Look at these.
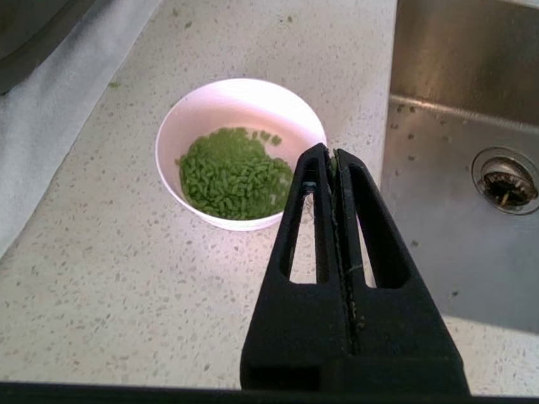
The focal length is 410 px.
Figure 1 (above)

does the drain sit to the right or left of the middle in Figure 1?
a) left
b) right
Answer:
b
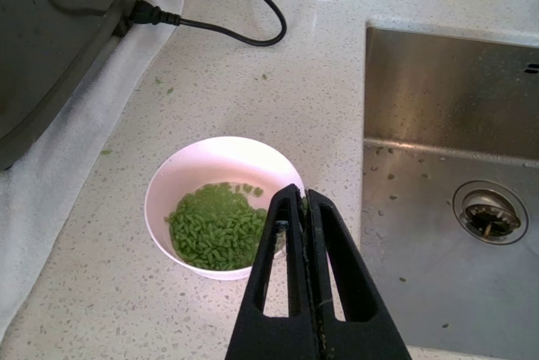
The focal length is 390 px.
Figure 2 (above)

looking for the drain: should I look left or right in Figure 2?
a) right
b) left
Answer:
a
